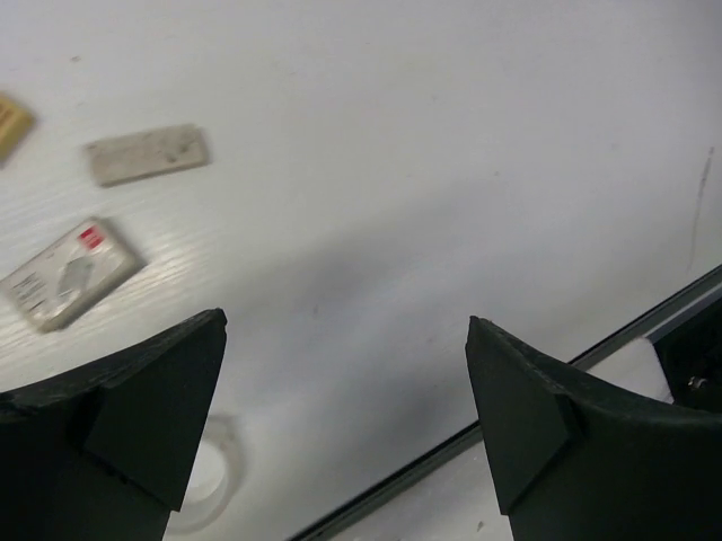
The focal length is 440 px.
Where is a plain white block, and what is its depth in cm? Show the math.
Position in the image: (148, 153)
Edges: (142, 132), (152, 176)
Apparent size = √((152 - 142)² + (176 - 132)²) = 45 px
Actual size ≈ 2.2 cm
Distance = focal length · actual size / apparent size = 440 · 2.2 / 45 = 21.5 cm
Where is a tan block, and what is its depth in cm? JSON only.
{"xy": [10, 122], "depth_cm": 20.3}
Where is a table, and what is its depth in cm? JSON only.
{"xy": [440, 338], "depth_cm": 27.2}
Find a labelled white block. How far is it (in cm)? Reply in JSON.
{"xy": [70, 275], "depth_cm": 20.5}
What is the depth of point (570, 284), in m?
0.299
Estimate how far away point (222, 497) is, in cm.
23.5
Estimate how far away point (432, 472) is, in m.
0.267
